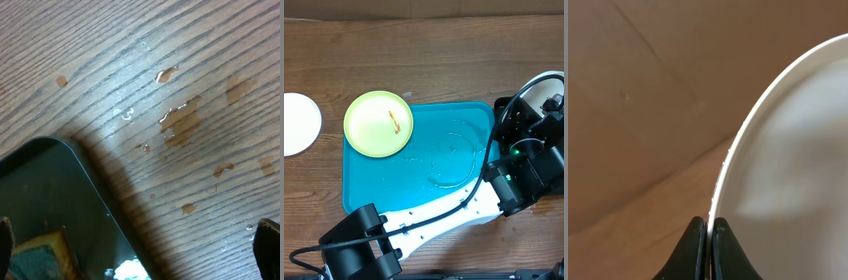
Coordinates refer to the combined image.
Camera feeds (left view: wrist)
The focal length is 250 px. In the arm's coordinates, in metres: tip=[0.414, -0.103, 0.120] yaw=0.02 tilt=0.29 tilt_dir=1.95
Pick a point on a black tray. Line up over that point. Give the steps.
Black tray: at (18, 202)
Where the gripper would land: (148, 156)
Error right in the image ≈ -0.123 m
Error up in the image ≈ -0.048 m
Image right, in the arm's axes = (cos(yaw), sin(yaw)) = (cos(0.02), sin(0.02)) = (1.000, 0.020)
Image up, in the arm's axes = (-sin(yaw), cos(yaw)) = (-0.020, 1.000)
Move = error right · image right + error up · image up = -0.123 · (1.000, 0.020) + (-0.048) · (-0.020, 1.000) = (-0.122, -0.050) m
Target = tip + move = (0.414, -0.103) + (-0.122, -0.050) = (0.292, -0.153) m
Distance to move = √((-0.122)² + (-0.050)²) = 0.132 m
Already lined up (within 0.02 m)? 0.132 ≥ 0.02, so no
